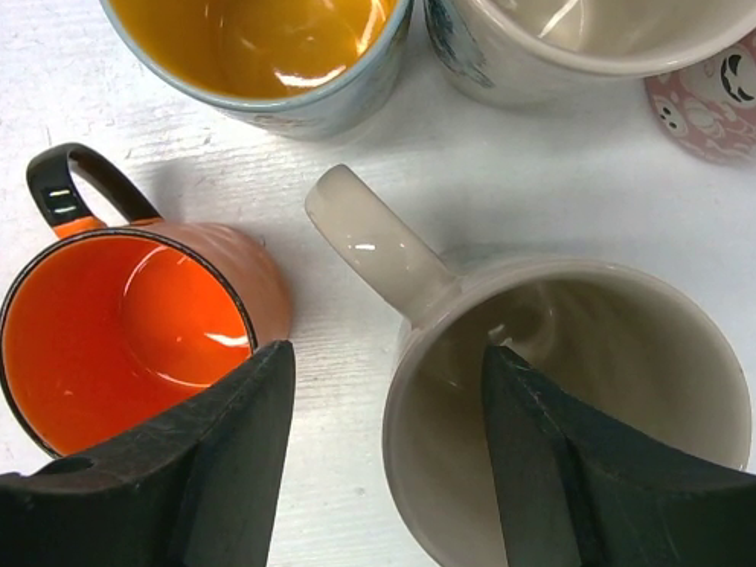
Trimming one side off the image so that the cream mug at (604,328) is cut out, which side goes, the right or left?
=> right
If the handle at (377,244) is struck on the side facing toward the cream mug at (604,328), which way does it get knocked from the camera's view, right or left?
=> left
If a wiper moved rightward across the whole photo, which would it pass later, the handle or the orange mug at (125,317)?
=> the handle
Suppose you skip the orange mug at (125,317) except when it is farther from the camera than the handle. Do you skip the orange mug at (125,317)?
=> no
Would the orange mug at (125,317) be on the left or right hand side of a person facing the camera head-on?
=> right
